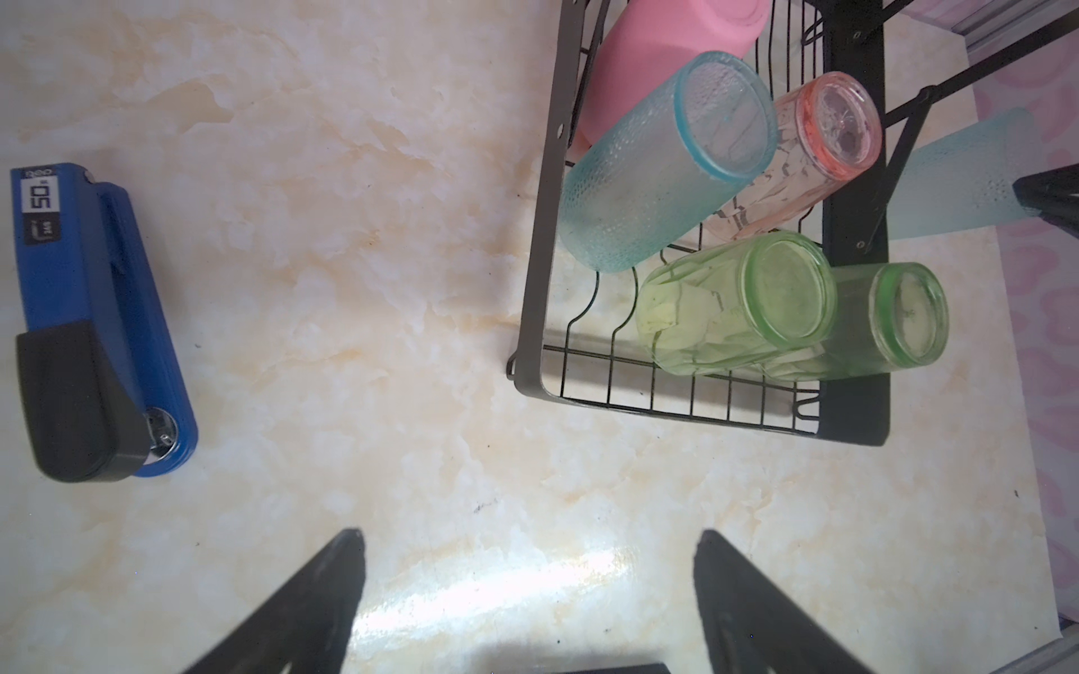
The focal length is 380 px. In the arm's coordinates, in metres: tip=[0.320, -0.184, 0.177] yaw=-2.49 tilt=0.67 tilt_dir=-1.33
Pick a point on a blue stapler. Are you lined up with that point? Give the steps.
Blue stapler: at (107, 405)
Going straight down, the gripper lands at: (444, 455)
Error right in the image: about -0.150 m
Error up in the image: about 0.034 m
Image right, in the arm's axes = (cos(yaw), sin(yaw)) = (cos(-2.49), sin(-2.49)) = (-0.795, -0.606)
Image up, in the arm's axes = (-sin(yaw), cos(yaw)) = (0.606, -0.795)
Move = error right * image right + error up * image up = -0.150 * (-0.795, -0.606) + 0.034 * (0.606, -0.795) = (0.140, 0.064) m
Goal = tip + move = (0.320, -0.184) + (0.140, 0.064) = (0.460, -0.120) m
Distance to move = sqrt(0.140^2 + 0.064^2) = 0.154 m
Lined up (within 0.02 m)? 0.154 >= 0.02, so no
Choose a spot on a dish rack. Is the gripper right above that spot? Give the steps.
Dish rack: at (579, 361)
Going straight down, the gripper lands at: (444, 455)
Error right in the image: about 0.099 m
Error up in the image: about 0.060 m
Image right, in the arm's axes = (cos(yaw), sin(yaw)) = (cos(-2.49), sin(-2.49)) = (-0.795, -0.606)
Image up, in the arm's axes = (-sin(yaw), cos(yaw)) = (0.606, -0.795)
Move = error right * image right + error up * image up = 0.099 * (-0.795, -0.606) + 0.060 * (0.606, -0.795) = (-0.042, -0.108) m
Goal = tip + move = (0.320, -0.184) + (-0.042, -0.108) = (0.278, -0.292) m
Distance to move = sqrt((-0.042)^2 + (-0.108)^2) = 0.116 m
Lined up (within 0.02 m)? 0.116 >= 0.02, so no
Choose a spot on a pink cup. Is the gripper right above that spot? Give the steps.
Pink cup: at (661, 33)
Going straight down, the gripper lands at: (444, 455)
Error right in the image: about 0.097 m
Error up in the image: about 0.216 m
Image right, in the arm's axes = (cos(yaw), sin(yaw)) = (cos(-2.49), sin(-2.49)) = (-0.795, -0.606)
Image up, in the arm's axes = (-sin(yaw), cos(yaw)) = (0.606, -0.795)
Move = error right * image right + error up * image up = 0.097 * (-0.795, -0.606) + 0.216 * (0.606, -0.795) = (0.054, -0.231) m
Goal = tip + move = (0.320, -0.184) + (0.054, -0.231) = (0.374, -0.415) m
Distance to move = sqrt(0.054^2 + (-0.231)^2) = 0.237 m
Lined up (within 0.02 m)? 0.237 >= 0.02, so no
